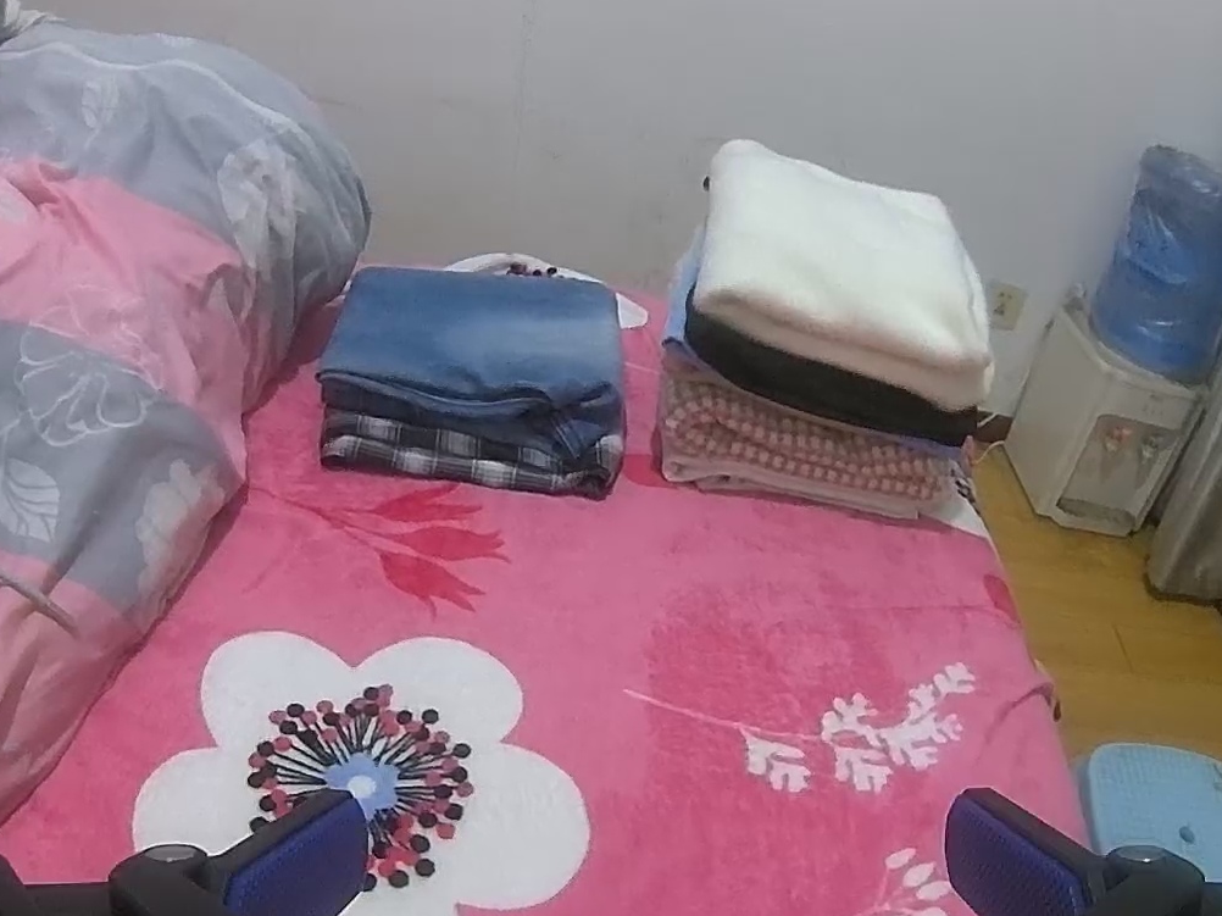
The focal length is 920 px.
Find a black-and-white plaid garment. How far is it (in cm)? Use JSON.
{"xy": [351, 436], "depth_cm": 65.9}
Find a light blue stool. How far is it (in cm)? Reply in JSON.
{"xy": [1144, 793], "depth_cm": 84.0}
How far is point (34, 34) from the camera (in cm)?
55.1
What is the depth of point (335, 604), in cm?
56.4
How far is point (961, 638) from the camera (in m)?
0.62
